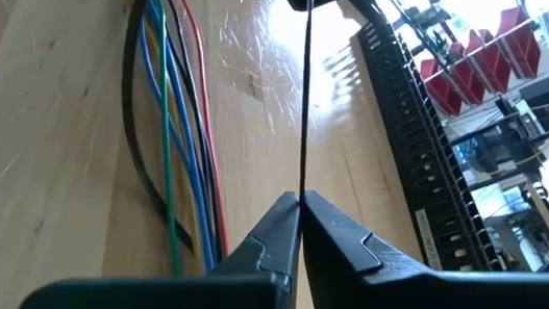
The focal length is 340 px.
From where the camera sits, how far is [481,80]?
10.615 ft

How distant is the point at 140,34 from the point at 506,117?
136.56 inches

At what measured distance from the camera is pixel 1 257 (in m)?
0.09

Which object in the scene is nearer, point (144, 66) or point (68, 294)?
point (68, 294)

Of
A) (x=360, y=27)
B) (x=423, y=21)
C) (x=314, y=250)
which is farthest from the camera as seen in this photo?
(x=423, y=21)

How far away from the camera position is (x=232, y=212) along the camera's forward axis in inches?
6.12

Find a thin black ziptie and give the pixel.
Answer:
[305,86]

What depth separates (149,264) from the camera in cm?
11.6

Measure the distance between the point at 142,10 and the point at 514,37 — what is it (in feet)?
12.79

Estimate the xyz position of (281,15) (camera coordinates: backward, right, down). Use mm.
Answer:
(-307, 7, -127)

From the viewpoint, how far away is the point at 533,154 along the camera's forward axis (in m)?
2.76

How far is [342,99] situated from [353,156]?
0.226 ft

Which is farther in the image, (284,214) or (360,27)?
(360,27)

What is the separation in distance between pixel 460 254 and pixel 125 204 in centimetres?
26.7

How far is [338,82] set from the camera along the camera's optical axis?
336 millimetres

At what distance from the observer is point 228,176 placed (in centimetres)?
16.4

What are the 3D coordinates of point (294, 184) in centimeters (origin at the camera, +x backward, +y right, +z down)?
(-20.1, 1.2, 1.8)

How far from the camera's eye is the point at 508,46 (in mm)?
3160
